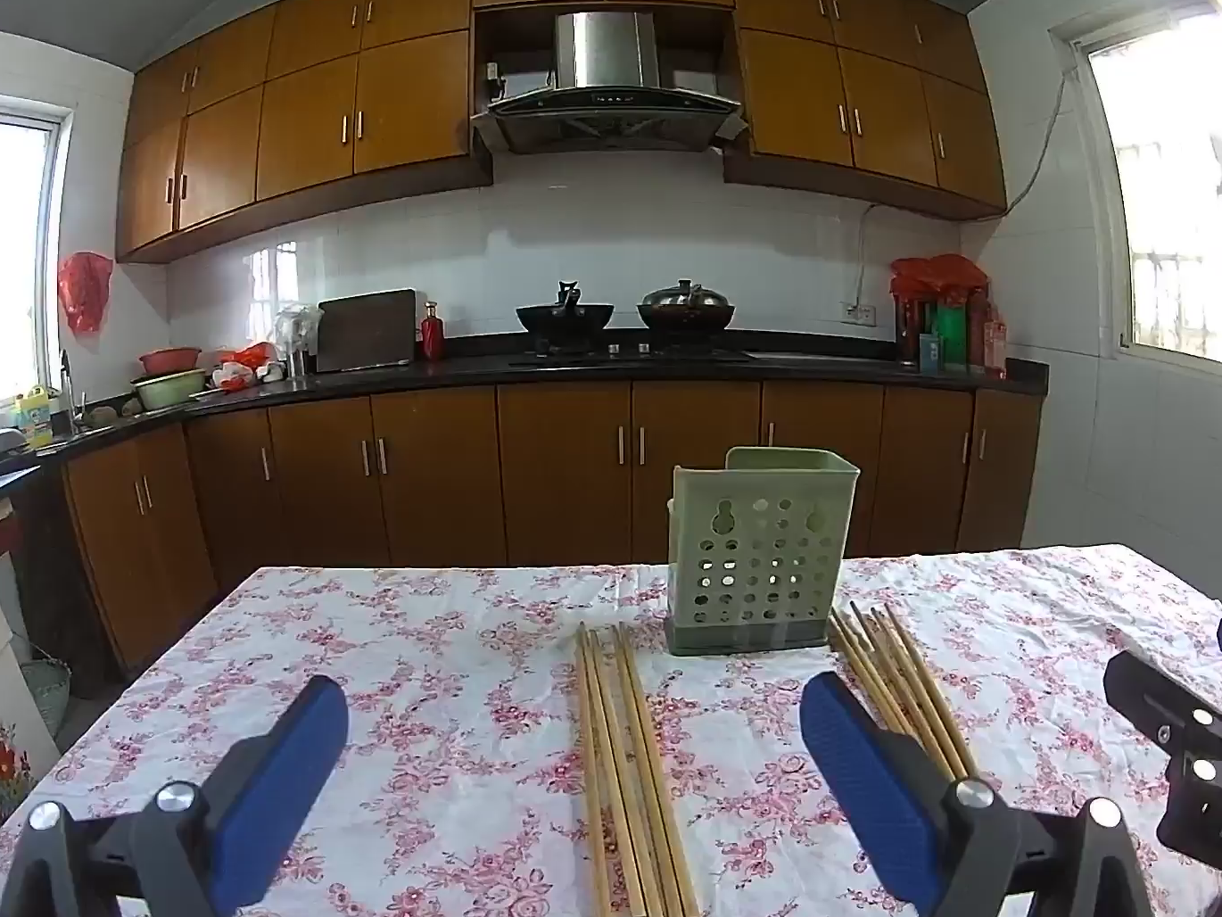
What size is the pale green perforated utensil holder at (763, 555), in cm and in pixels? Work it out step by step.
Actual span ~ 15.7 cm
Edges: (758, 651), (765, 446)
Span in pixels = sqrt((765 - 758)**2 + (651 - 446)**2) = 205 px
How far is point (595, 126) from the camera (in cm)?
145.8
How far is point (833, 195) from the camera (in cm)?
172.3
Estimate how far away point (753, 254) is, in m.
1.832
